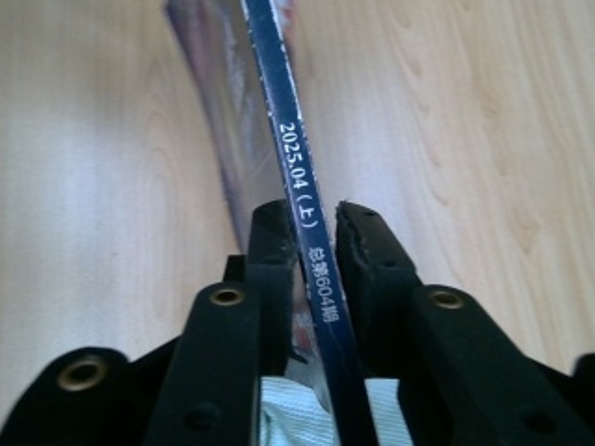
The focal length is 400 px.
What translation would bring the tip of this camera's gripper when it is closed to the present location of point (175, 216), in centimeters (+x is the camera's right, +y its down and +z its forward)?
(-9.4, -1.3, 18.1)

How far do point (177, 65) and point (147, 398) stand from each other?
1.025 feet

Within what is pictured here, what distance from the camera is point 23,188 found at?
279 mm

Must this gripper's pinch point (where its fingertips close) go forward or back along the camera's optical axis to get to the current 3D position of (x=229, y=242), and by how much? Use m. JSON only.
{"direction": "forward", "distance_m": 0.183}

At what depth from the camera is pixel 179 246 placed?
289 millimetres

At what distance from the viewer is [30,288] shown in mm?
265

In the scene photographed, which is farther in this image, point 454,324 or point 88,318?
point 88,318

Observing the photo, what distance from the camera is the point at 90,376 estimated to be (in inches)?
2.30

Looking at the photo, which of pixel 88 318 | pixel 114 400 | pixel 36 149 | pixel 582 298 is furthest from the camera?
pixel 582 298

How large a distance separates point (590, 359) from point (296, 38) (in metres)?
0.338

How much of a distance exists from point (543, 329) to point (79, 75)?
414mm

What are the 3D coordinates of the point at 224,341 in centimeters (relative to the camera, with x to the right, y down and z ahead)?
(-1.1, 1.8, 6.2)

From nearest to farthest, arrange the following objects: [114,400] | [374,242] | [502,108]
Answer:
[114,400]
[374,242]
[502,108]

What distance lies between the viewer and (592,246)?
34.6cm

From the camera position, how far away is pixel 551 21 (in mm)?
396

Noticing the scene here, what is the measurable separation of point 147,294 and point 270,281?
0.225m

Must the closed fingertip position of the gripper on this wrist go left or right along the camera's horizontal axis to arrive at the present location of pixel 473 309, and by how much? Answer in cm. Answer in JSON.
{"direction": "right", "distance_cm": 2.7}

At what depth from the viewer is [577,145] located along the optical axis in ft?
1.205

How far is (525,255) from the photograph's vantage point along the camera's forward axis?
13.12 inches

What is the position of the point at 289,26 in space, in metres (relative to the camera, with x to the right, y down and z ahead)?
(-0.007, -0.170, 0.348)

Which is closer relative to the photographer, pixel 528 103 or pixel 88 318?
pixel 88 318

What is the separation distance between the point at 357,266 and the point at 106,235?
247 mm

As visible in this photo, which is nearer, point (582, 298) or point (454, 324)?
point (454, 324)

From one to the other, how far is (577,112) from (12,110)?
0.476 metres

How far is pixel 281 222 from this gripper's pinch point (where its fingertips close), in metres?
0.018

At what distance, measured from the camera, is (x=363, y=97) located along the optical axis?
343mm

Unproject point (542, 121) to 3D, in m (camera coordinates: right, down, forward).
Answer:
(0.217, -0.090, 0.367)
